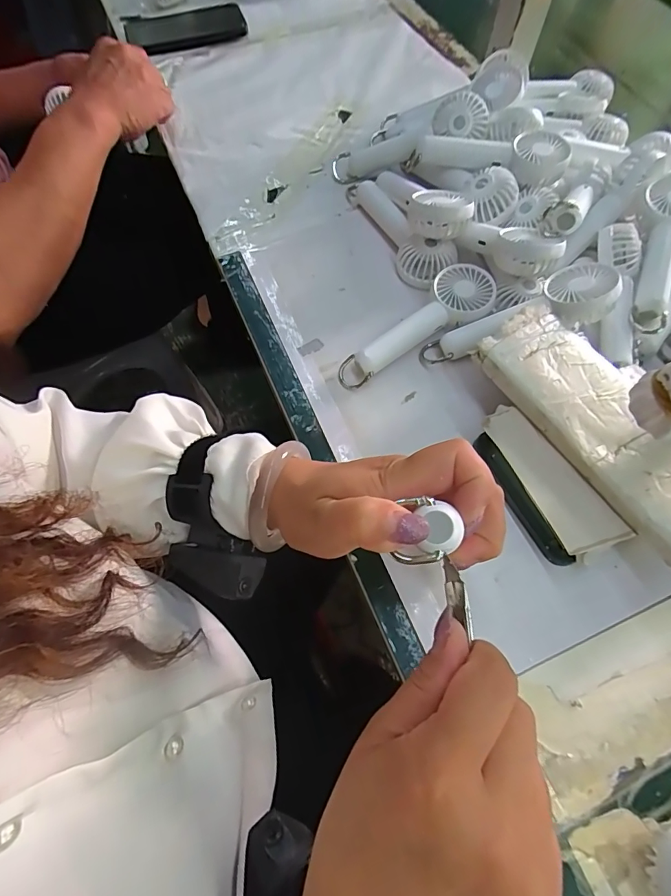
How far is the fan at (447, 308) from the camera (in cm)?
39.8
